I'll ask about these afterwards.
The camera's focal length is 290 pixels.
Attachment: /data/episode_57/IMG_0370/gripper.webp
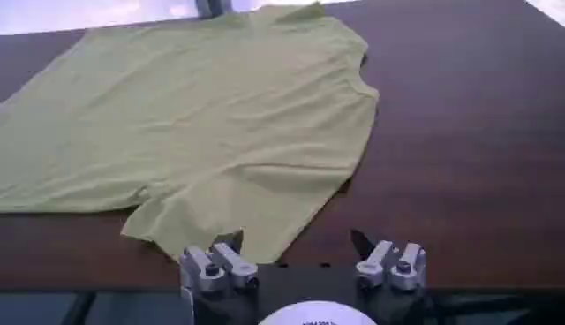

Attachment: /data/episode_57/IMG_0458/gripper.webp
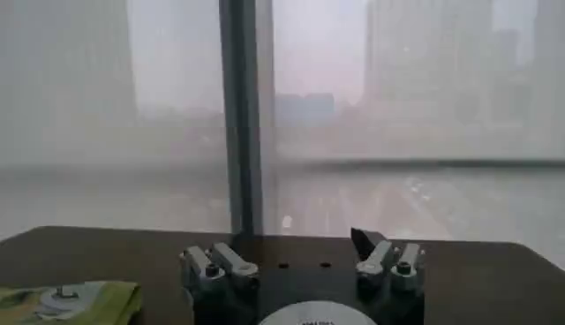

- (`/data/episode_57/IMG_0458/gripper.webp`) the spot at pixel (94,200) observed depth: 35 inches
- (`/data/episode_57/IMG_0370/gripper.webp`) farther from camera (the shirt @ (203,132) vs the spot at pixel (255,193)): the shirt @ (203,132)
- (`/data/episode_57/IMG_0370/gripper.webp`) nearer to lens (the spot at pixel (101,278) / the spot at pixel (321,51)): the spot at pixel (101,278)
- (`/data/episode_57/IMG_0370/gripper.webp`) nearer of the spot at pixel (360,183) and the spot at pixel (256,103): the spot at pixel (360,183)
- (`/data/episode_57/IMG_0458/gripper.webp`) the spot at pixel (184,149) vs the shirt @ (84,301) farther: the spot at pixel (184,149)
